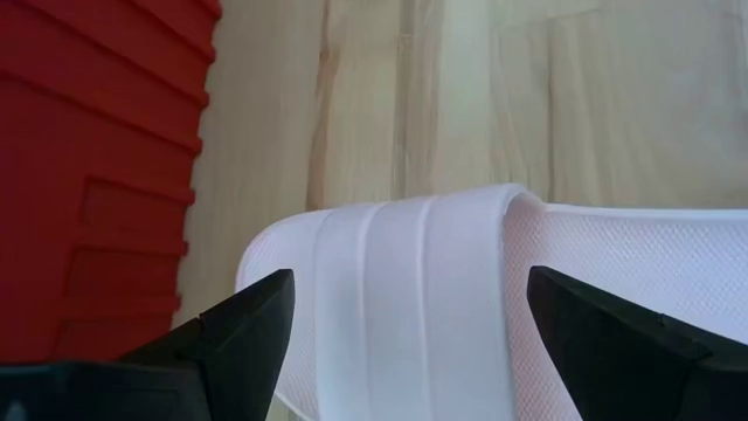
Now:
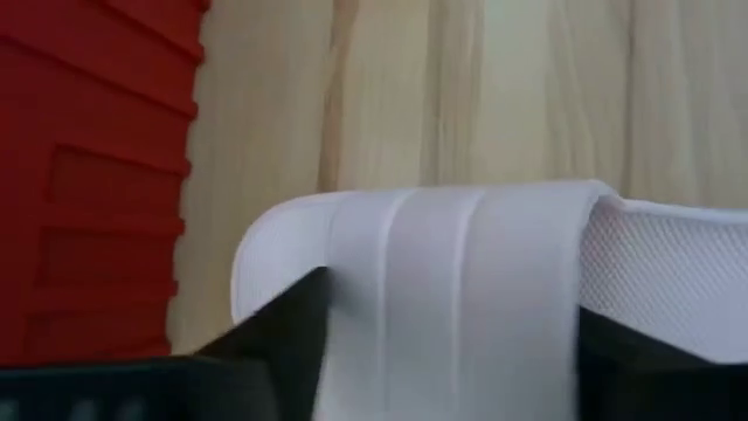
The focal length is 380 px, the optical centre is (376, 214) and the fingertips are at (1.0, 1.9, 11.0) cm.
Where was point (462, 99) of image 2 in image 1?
[423, 134]
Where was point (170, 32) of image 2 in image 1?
[181, 82]
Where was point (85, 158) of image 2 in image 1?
[109, 188]
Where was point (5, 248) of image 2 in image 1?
[43, 262]
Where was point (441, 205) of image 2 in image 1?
[403, 214]
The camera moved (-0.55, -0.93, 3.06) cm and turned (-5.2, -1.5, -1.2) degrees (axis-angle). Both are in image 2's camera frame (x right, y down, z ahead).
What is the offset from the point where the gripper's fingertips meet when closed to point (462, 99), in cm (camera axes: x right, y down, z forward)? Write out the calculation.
Same point in image 1: (423, 134)
Lens distortion: small
Corrected for the turn = (423, 134) rotated by (5.2, 1.5, 1.2) degrees = (436, 98)
Disparity in x = 436 − 462 = -26 px
Pixels from centre = 436 − 376 = 60 px
Depth = (focal length × move right − pixels from centre × move ahead) ÷ disparity = (380 × (-0.55) − 60 × 3.06) ÷ (-26) = (-209 − 183.6) ÷ (-26) = -392.6 ÷ (-26) = 15.1 cm
Right of the camera = (x − centre x) × depth ÷ focal length = (462 − 376) × 15.1 ÷ 380 = 3.4 cm
Down from the camera = (y − centre y) × depth ÷ focal length = (99 − 214) × 15.1 ÷ 380 = -4.6 cm
Offset = (right, down, depth) − fingertips = (3.4, -4.6, 15.1) − (1.0, 1.9, 11.0) = (2.4, -6.5, 4.1) cm
Would the fingertips close on that exact spot? no
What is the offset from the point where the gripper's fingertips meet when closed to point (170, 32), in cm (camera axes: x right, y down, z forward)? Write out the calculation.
Same point in image 1: (181, 82)
Lens distortion: small
Corrected for the turn = (181, 82) rotated by (5.2, 1.5, 1.2) degrees = (190, 40)
Disparity in x = 190 − 170 = 20 px
Pixels from centre = 190 − 376 = -186 px
Depth = (focal length × move right − pixels from centre × move ahead) ÷ disparity = (380 × (-0.55) − (-186) × 3.06) ÷ 20 = (-209 − (-569.16)) ÷ 20 = 360.16 ÷ 20 = 18.0 cm
Right of the camera ≈ -9.9 cm
Down from the camera ≈ -8.7 cm
Offset = (right, down, depth) − fingertips = (-9.9, -8.7, 18.0) − (1.0, 1.9, 11.0) = (-10.9, -10.6, 7.0) cm
Would the fingertips close on that exact spot? no
